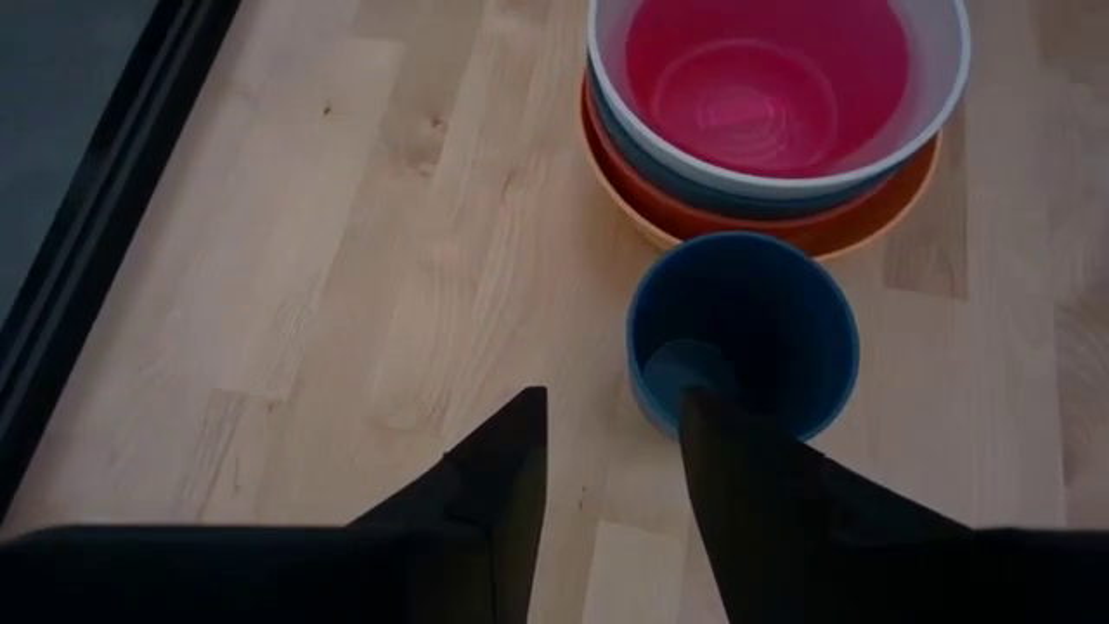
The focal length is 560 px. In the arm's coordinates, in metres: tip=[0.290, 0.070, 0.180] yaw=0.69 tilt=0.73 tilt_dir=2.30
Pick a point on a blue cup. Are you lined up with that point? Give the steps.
Blue cup: pixel (740, 319)
Spot straight below the gripper: (595, 493)
Error right in the picture ~ 0.065 m
Error up in the picture ~ 0.067 m
Picture right, in the arm's axes = (cos(yaw), sin(yaw)) = (cos(0.69), sin(0.69)) = (0.771, 0.637)
Picture up, in the arm's axes = (-sin(yaw), cos(yaw)) = (-0.637, 0.771)
Move = error right * picture right + error up * picture up = 0.065 * (0.771, 0.637) + 0.067 * (-0.637, 0.771) = (0.007, 0.093) m
Goal = tip + move = (0.290, 0.070) + (0.007, 0.093) = (0.297, 0.163) m
Length of the move = sqrt(0.007**2 + 0.093**2) = 0.093 m
Lined up (within 0.02 m)? 0.093 >= 0.02, so no
